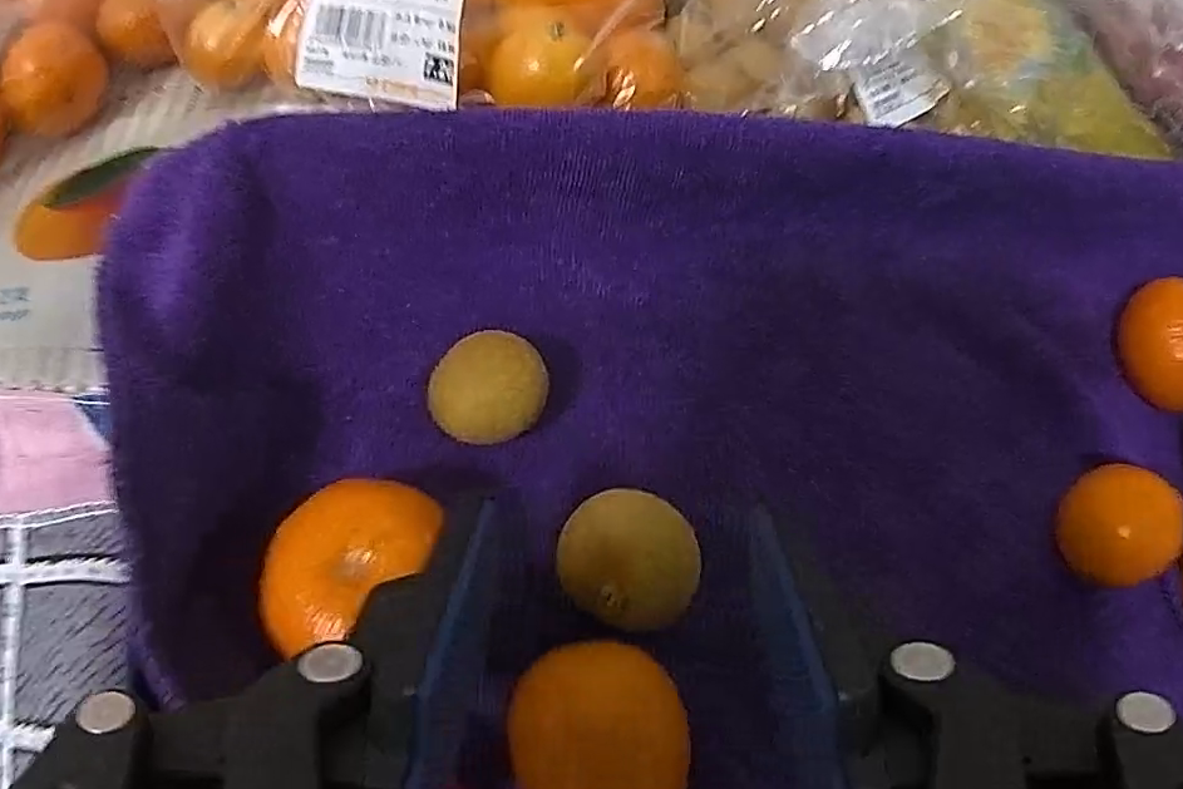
Width-wise, the greenish-brown fruit comes in at 2.8 centimeters.
Of the greenish-brown fruit and the purple towel, the one farther from the camera is the purple towel.
Relative to the camera, the mandarin sits at a depth of 12.2 centimeters.
In camera coordinates, the orange kumquat has a depth of 11.3 centimeters.
